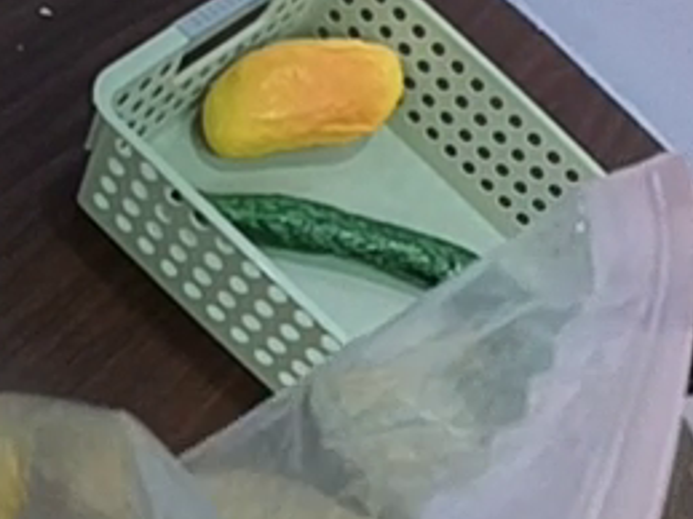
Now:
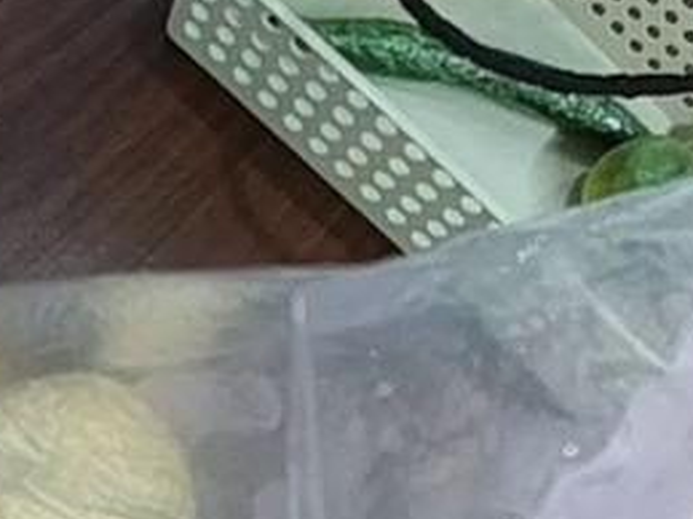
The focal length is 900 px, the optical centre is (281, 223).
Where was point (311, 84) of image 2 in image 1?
[209, 254]
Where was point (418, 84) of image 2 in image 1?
[312, 256]
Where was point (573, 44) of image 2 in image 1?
[466, 220]
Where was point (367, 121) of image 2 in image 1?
[260, 290]
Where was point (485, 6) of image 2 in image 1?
[380, 185]
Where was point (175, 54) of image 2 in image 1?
[84, 223]
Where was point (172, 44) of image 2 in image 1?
[82, 213]
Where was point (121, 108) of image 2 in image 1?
[32, 272]
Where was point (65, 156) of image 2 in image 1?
out of view
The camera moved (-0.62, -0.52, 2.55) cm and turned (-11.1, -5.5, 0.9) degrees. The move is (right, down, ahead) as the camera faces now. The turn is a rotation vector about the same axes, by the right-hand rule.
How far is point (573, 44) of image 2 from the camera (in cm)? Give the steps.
Same point in image 1: (466, 220)
Lens distortion: too large to triangulate
Estimated depth: about 48.1 cm
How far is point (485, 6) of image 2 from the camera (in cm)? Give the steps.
Same point in image 1: (380, 185)
Lens distortion: too large to triangulate
Estimated depth: about 46.9 cm
